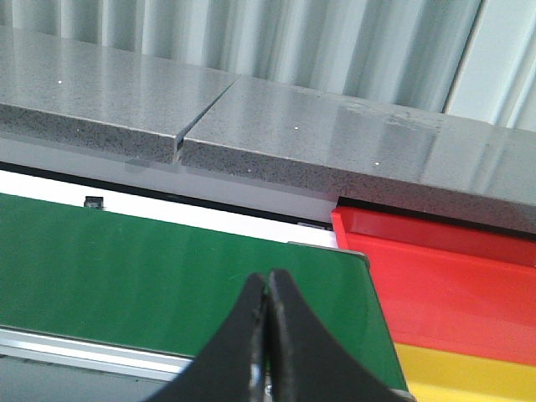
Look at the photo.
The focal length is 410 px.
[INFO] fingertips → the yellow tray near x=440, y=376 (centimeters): 29.5
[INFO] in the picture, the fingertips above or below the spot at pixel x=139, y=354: above
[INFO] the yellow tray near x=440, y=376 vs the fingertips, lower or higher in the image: lower
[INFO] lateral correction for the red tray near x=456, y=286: right
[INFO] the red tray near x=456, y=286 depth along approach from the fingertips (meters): 0.326
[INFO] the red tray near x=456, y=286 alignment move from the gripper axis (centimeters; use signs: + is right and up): 22.2, -20.9
